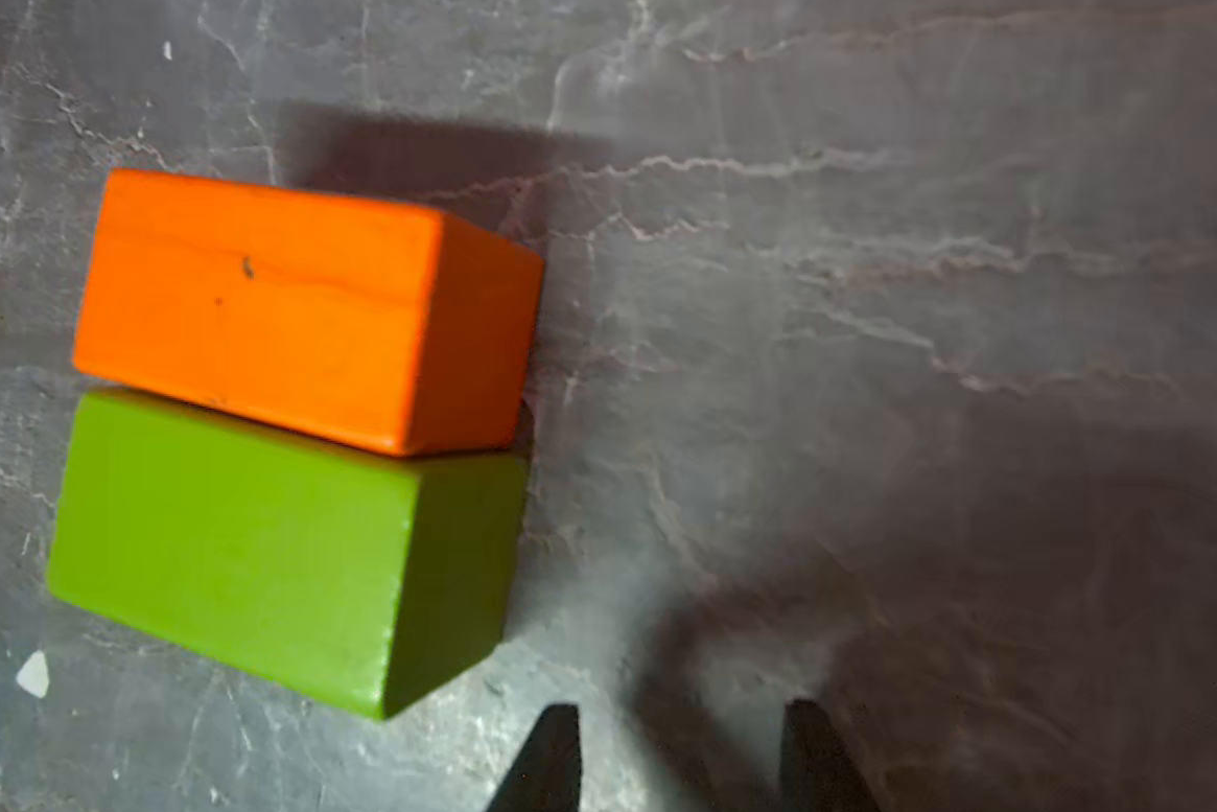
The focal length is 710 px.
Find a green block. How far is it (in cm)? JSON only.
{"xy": [323, 562], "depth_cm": 9.1}
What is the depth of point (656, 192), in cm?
11.2
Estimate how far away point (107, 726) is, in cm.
13.5
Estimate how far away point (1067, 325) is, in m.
0.10
